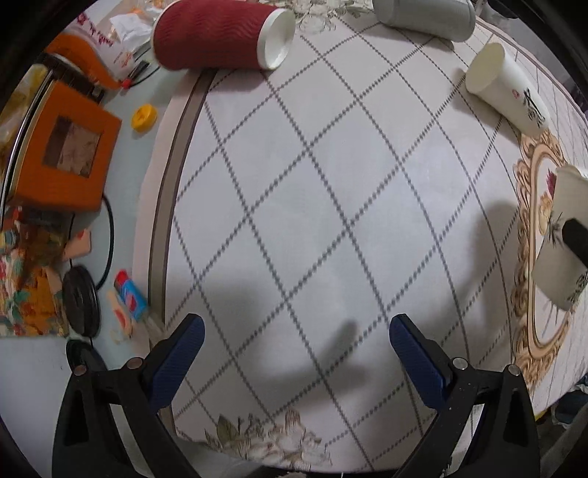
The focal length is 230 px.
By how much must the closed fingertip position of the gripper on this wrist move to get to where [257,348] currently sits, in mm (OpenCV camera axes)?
(-27, 37, 21)

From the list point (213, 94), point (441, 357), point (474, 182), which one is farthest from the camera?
point (213, 94)

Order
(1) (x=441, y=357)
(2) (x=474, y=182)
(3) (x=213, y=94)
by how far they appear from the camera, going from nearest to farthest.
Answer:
1. (1) (x=441, y=357)
2. (2) (x=474, y=182)
3. (3) (x=213, y=94)

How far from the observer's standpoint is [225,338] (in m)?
0.15

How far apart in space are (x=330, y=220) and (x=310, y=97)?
10.4 cm

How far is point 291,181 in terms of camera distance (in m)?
0.15

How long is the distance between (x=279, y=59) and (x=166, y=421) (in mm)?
380

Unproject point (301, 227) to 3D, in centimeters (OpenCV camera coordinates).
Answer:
(0.4, -1.4, 15.0)

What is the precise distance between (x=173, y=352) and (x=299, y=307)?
3.56 inches

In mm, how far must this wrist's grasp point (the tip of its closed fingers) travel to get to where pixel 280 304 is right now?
22

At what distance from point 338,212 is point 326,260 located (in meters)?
0.03

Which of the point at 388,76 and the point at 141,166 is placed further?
the point at 141,166

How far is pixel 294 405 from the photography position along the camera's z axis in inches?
5.80

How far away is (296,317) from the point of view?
0.15m

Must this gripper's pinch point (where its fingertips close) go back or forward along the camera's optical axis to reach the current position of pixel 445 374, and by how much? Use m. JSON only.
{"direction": "back", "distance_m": 0.072}

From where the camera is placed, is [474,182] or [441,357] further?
[474,182]

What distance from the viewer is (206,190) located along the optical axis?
6.22 inches

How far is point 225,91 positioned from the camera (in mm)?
159

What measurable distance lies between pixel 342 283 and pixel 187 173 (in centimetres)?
14.5

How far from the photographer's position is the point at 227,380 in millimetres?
154

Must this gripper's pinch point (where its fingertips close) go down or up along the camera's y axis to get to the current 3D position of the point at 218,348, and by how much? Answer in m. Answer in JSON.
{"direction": "down", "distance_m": 0.041}

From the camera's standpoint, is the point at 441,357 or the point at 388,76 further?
the point at 388,76

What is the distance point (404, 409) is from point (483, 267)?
0.438ft

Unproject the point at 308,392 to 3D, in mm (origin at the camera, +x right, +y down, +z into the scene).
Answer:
(10, 109, 146)

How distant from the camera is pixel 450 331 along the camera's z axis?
5.36 inches

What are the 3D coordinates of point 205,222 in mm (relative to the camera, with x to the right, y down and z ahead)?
(-67, -20, 158)

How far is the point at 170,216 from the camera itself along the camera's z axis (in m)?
0.16
